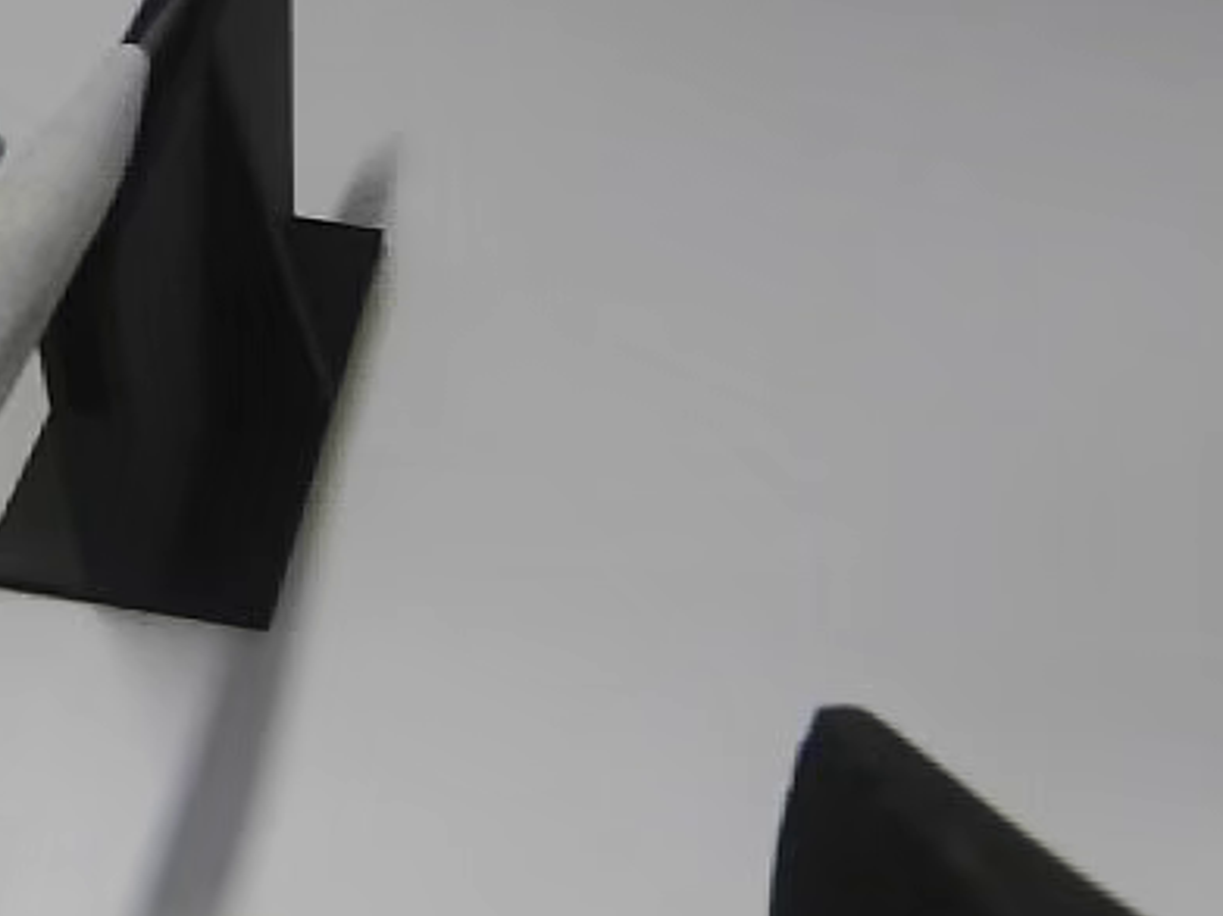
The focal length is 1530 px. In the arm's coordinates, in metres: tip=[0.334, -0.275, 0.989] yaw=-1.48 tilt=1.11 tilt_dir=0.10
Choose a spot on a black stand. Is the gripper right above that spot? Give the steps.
Black stand: pixel (198, 345)
Spot straight below the gripper: below the image
Error right in the image ≈ -0.045 m
Error up in the image ≈ 0.230 m
Image right, in the arm's axes = (cos(yaw), sin(yaw)) = (cos(-1.48), sin(-1.48)) = (0.091, -0.996)
Image up, in the arm's axes = (-sin(yaw), cos(yaw)) = (0.996, 0.091)
Move = error right × image right + error up × image up = -0.045 × (0.091, -0.996) + 0.230 × (0.996, 0.091) = (0.225, 0.066) m
New position = tip + move = (0.334, -0.275) + (0.225, 0.066) = (0.559, -0.209) m
Length of the move = √(0.225² + 0.066²) = 0.234 m
Lined up (within 0.02 m)? 0.234 ≥ 0.02, so no
